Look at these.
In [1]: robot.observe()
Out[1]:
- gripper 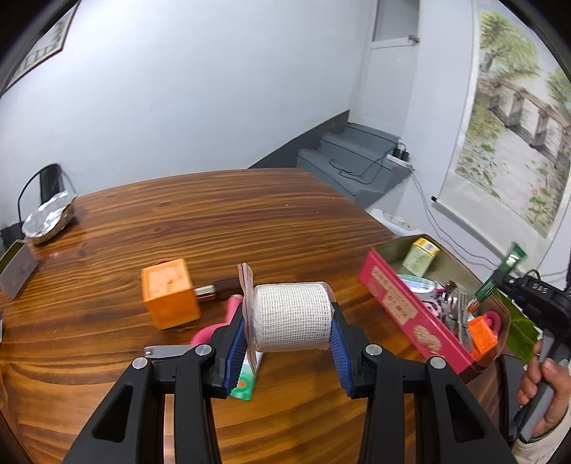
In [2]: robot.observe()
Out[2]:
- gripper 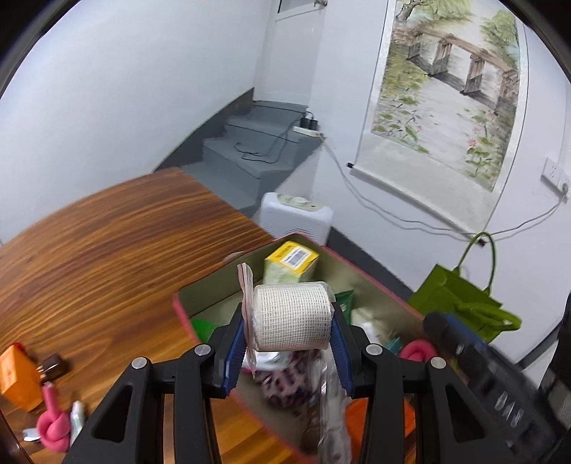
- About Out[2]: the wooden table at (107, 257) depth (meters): 0.273
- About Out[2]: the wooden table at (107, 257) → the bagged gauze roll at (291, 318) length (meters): 0.348
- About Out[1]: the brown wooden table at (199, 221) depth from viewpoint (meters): 0.405
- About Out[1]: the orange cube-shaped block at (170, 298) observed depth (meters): 0.198
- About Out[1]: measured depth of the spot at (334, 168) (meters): 1.588
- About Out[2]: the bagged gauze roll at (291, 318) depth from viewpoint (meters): 0.099
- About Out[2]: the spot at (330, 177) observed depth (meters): 1.264
